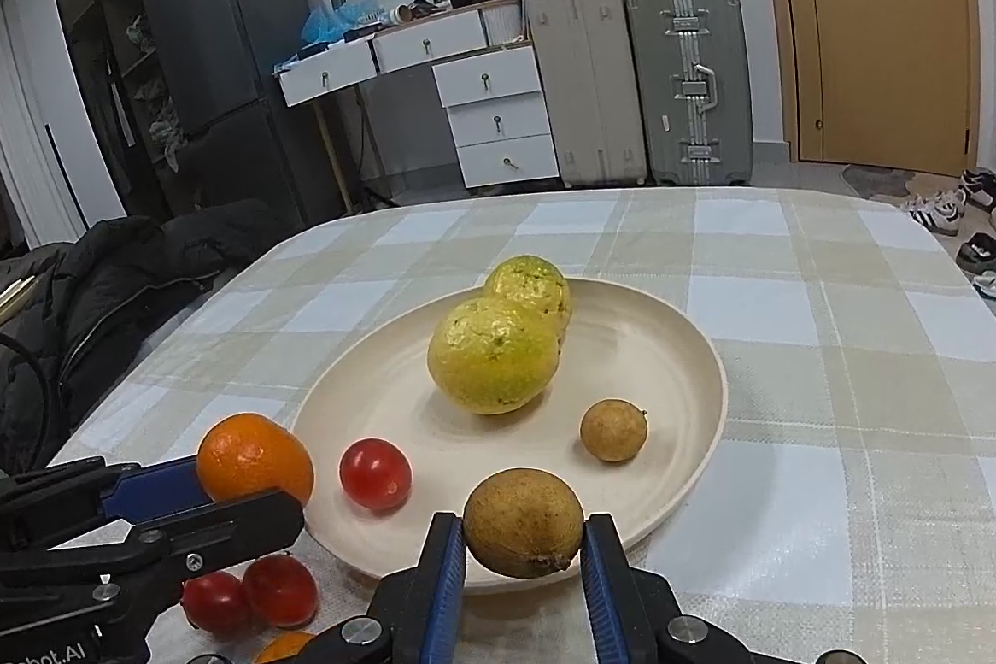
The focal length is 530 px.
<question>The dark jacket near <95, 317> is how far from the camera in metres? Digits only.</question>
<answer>0.588</answer>
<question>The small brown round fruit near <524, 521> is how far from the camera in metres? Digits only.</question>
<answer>0.113</answer>
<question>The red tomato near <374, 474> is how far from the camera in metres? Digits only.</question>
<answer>0.202</answer>
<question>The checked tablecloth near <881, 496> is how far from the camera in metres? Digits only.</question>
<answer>0.171</answer>
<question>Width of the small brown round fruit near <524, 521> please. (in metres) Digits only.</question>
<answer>0.027</answer>
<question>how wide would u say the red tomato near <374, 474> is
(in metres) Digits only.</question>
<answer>0.032</answer>
